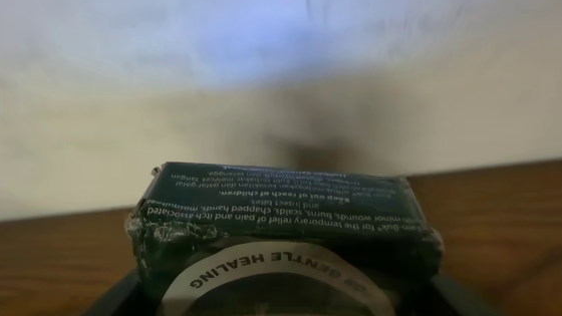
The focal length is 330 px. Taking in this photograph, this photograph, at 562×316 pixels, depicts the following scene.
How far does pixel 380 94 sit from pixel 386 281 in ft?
0.467

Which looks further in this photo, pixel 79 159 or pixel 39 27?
pixel 79 159

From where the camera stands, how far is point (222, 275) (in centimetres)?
6.8

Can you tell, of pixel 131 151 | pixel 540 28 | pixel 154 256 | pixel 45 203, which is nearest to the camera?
pixel 154 256

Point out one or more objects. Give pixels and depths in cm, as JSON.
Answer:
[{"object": "dark green ointment box", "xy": [282, 215], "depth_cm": 6.9}]

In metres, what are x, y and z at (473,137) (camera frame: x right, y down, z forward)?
(0.136, -0.014, 0.235)

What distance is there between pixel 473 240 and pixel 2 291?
35.9cm

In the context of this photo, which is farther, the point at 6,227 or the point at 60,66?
the point at 6,227

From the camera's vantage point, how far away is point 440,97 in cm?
19.9

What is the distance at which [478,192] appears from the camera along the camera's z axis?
258 mm

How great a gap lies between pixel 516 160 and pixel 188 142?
25.5 cm

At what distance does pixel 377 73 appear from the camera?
0.180 meters

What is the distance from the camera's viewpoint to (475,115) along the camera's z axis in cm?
21.6

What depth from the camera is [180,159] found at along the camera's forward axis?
227 millimetres

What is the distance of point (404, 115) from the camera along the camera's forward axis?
21.0 cm

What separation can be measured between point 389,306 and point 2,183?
28.5 cm

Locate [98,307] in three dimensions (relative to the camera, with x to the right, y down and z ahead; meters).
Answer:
(-0.037, 0.031, 0.065)

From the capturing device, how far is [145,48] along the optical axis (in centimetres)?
15.4
